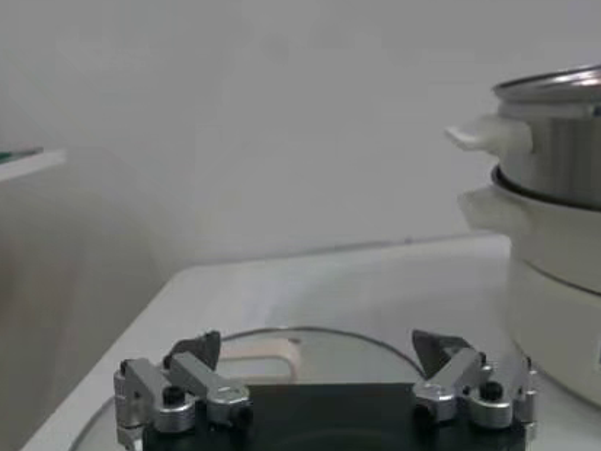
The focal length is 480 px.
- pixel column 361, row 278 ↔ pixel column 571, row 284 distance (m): 0.305
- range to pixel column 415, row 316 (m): 0.499
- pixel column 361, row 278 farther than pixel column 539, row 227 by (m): 0.278
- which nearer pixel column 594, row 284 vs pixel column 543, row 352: pixel column 594, row 284
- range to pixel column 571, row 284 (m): 0.324
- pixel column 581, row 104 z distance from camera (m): 0.278
